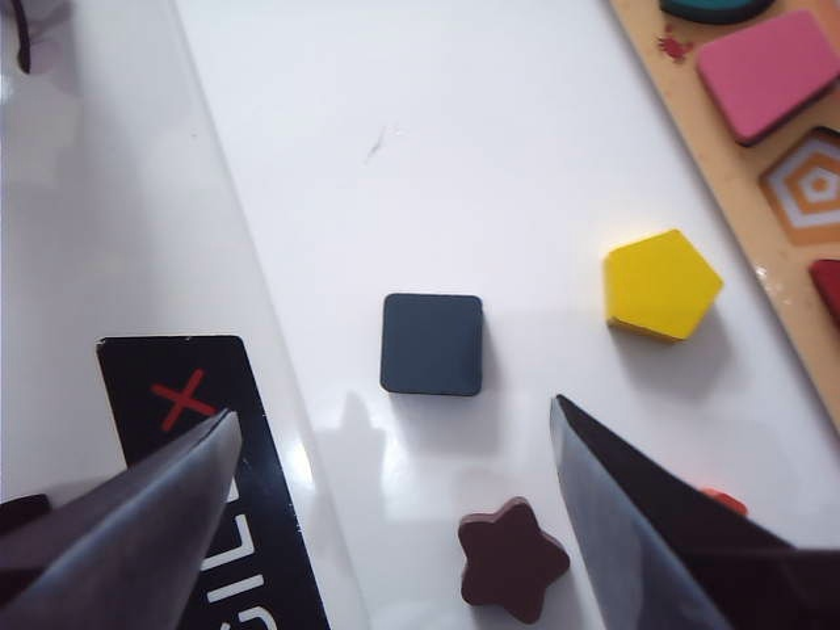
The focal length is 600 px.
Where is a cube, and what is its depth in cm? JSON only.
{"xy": [429, 331], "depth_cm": 19.1}
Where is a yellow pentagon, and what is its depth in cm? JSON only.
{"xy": [663, 285], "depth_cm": 18.7}
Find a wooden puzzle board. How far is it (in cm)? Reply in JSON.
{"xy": [733, 167], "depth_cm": 19.2}
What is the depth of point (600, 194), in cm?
20.4
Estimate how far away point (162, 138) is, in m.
0.279
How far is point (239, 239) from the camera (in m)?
0.264
